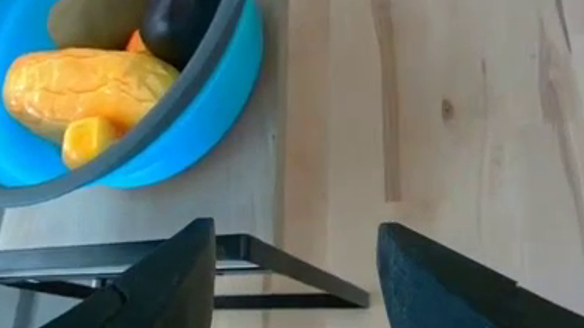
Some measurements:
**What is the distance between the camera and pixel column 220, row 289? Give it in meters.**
0.400 m

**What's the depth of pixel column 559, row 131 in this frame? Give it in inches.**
13.6 in

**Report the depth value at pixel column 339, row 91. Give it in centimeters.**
42.0 cm

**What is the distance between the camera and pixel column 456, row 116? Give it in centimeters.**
37.5 cm

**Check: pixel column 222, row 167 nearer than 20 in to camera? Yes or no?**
yes

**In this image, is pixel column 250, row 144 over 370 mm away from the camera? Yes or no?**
no

